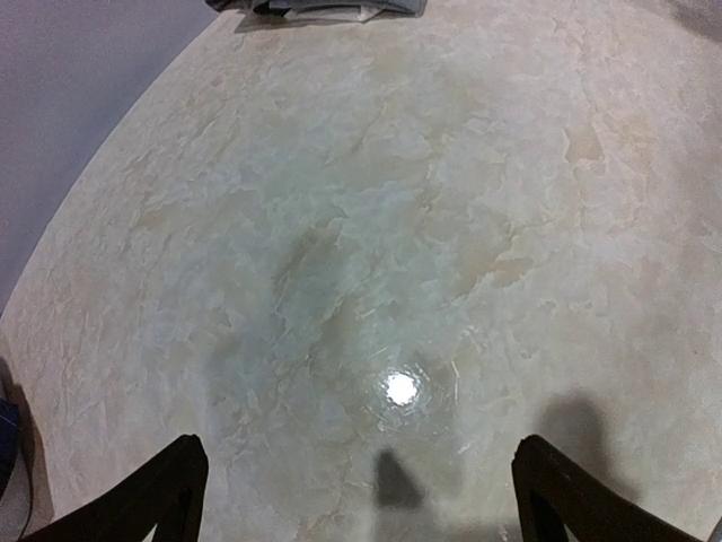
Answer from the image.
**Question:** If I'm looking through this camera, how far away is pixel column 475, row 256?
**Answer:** 22.4 centimeters from the camera.

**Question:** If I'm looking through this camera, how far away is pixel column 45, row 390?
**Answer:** 29.6 centimeters from the camera.

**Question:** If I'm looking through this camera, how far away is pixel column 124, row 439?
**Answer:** 24.7 centimeters from the camera.

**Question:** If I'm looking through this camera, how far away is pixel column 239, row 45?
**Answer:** 39.8 centimeters from the camera.

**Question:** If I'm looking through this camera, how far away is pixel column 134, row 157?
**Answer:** 37.5 centimeters from the camera.

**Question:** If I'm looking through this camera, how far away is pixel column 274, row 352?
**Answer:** 23.8 centimeters from the camera.

